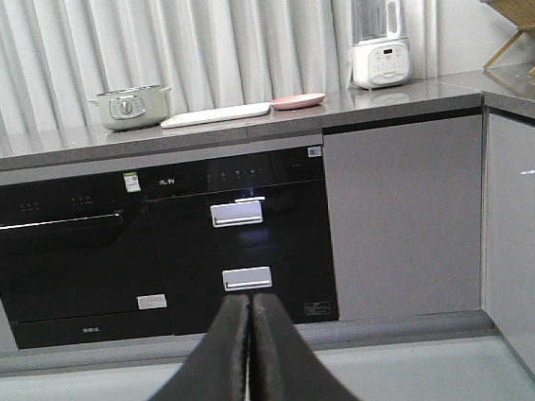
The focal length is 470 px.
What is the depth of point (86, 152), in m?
1.472
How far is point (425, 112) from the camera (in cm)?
136.2
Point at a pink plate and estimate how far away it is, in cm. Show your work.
Pixel: (299, 101)
Endpoints: (271, 104), (323, 99)
Apparent span = √((323 − 271)² + (104 − 99)²) = 52 px
Real span ≈ 17.7 cm
Distance from the camera = focal length × real span / apparent span = 470 × 17.7 / 52 = 160.0 cm
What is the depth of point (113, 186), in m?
1.511
